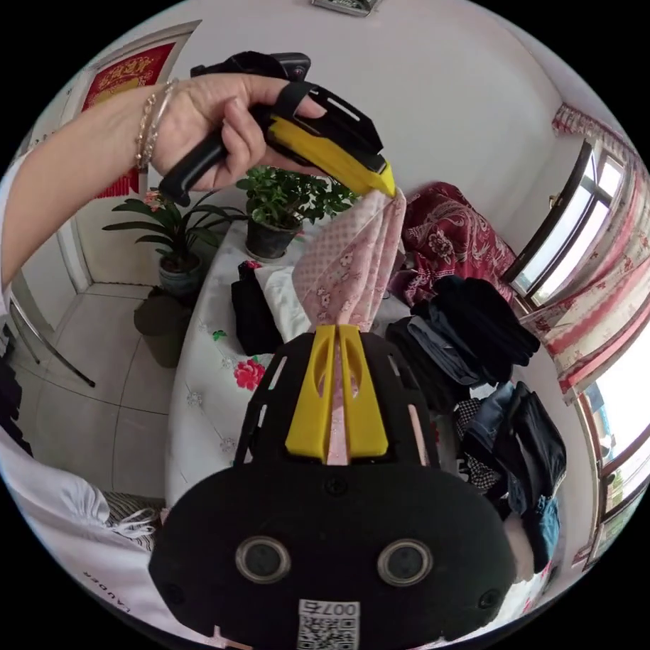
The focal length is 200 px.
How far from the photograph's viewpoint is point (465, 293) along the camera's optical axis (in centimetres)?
50.7

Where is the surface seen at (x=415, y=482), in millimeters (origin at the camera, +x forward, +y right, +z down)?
(41, 24, 43)

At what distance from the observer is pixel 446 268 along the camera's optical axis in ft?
2.697

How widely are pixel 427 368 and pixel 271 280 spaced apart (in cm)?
55.0

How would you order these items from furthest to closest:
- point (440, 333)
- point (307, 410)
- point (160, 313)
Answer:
point (160, 313)
point (440, 333)
point (307, 410)

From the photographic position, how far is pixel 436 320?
0.587 meters

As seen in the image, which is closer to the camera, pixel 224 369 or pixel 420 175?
pixel 224 369

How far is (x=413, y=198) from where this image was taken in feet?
3.089

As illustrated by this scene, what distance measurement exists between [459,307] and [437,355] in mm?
166

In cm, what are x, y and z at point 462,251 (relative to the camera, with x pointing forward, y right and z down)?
(81.4, 68.0, -36.9)

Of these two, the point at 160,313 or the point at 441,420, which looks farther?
the point at 160,313

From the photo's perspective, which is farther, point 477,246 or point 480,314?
point 477,246

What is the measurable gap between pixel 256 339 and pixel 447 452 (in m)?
0.680

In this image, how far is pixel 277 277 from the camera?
0.498 m

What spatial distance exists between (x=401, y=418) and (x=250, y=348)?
436 mm

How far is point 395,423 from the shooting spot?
6.3 centimetres

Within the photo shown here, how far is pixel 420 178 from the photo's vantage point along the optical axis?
861 millimetres

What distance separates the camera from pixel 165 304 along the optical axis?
2.785 feet

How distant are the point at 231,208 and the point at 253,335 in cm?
62.3

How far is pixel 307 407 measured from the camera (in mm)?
71

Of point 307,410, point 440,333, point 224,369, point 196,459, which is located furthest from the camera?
point 440,333

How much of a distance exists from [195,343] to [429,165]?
1.332 m

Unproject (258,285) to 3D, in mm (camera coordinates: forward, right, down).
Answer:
(498, -172, -104)
